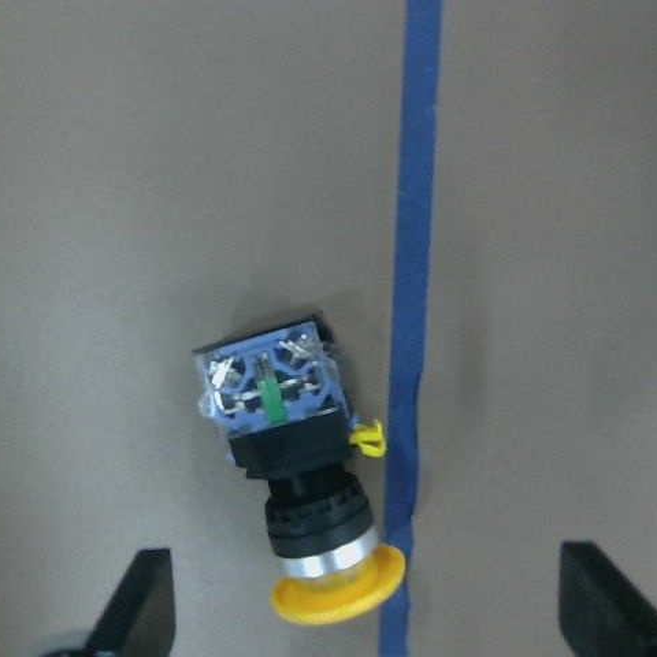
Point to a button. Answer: 284,467
